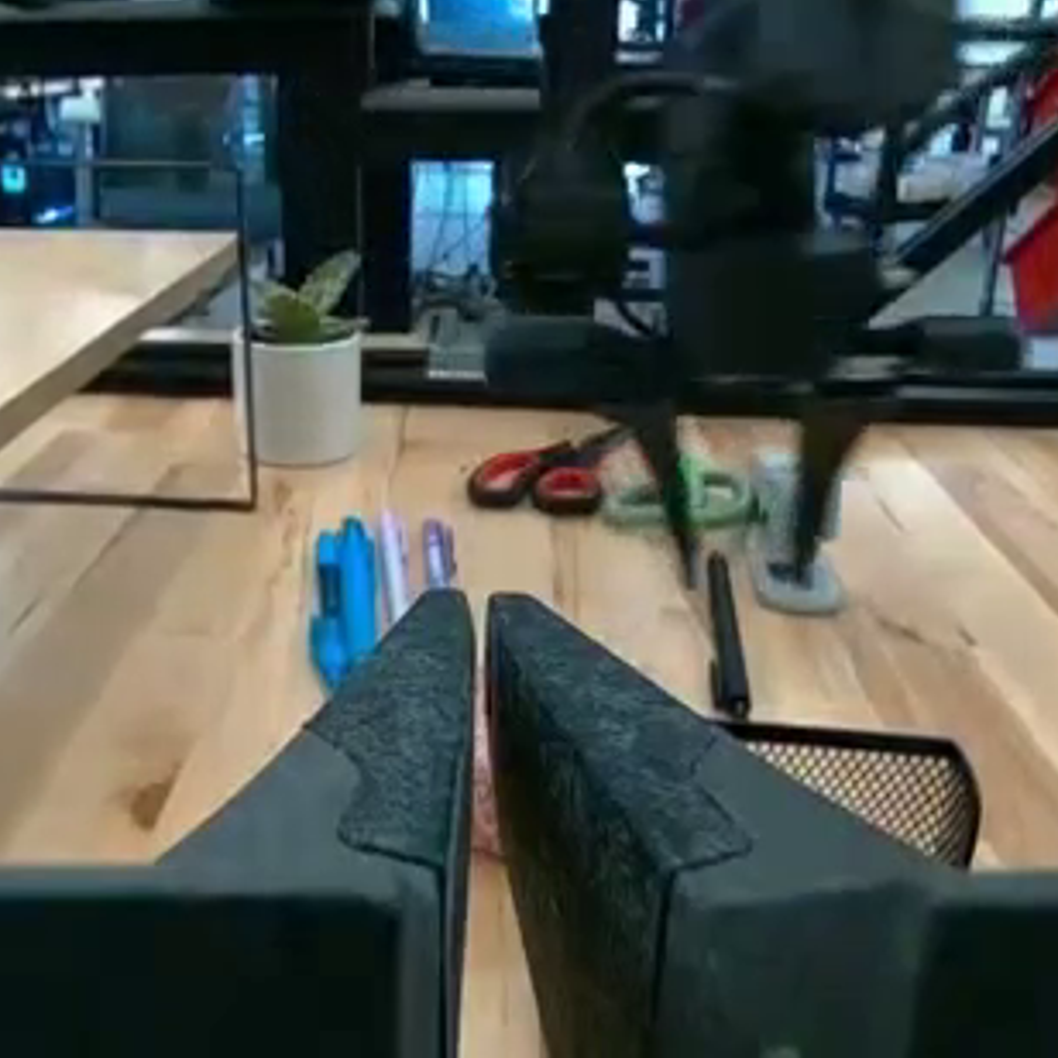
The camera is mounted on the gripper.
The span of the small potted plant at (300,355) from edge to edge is 6.4 cm.
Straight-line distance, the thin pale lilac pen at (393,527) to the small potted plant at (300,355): 12.6 cm.
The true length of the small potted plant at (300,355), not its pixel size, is 10.8 cm.
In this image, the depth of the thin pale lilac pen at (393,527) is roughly 57.0 cm.
